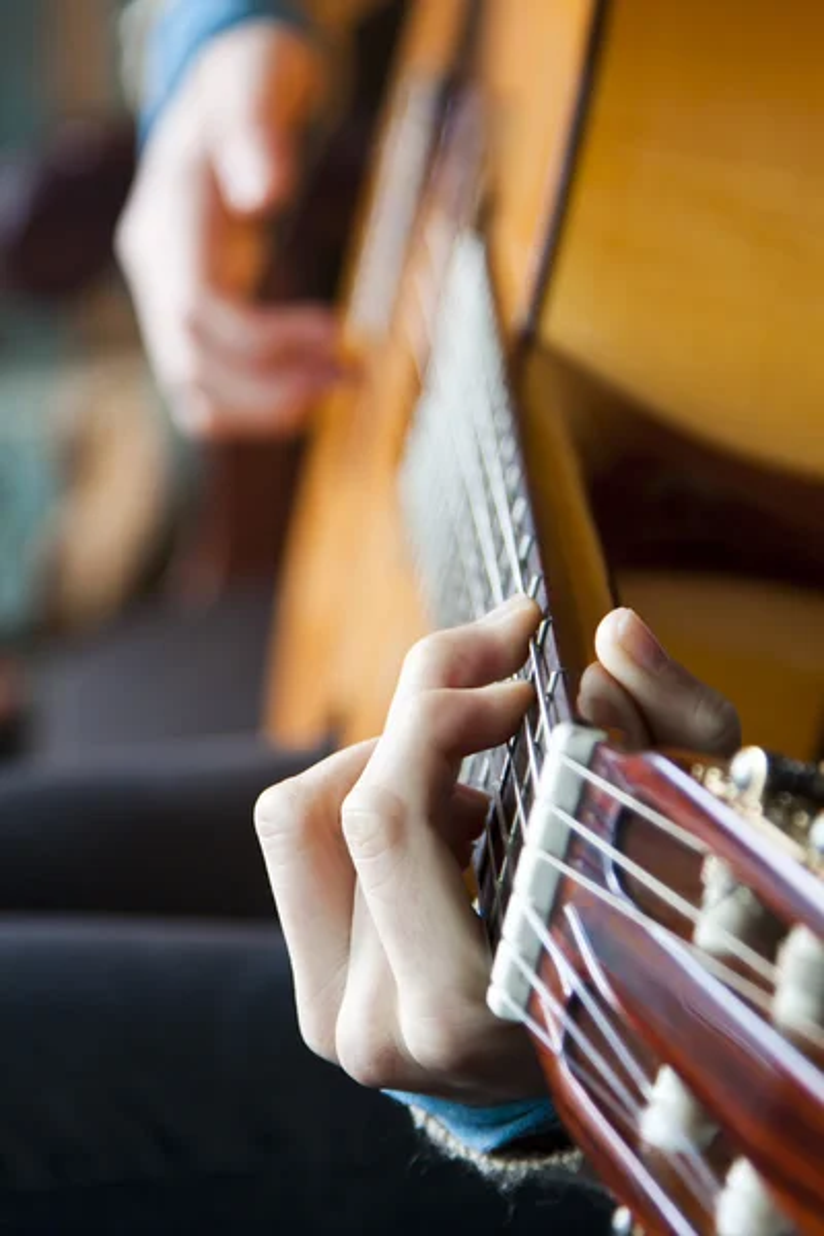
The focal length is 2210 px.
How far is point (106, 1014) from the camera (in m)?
0.508
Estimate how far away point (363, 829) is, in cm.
41.0
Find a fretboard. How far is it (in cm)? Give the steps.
Location: (481, 536)
Edges: (456, 246), (493, 938)
Size in pixels = √((493 − 456)² + (938 − 246)²) = 693 px
Real size ≈ 17.0 cm
Distance from the camera = focal length × real size ÷ size in pixels = 2210 × 17.0 ÷ 693 = 54.2 cm
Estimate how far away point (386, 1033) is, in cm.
42.8
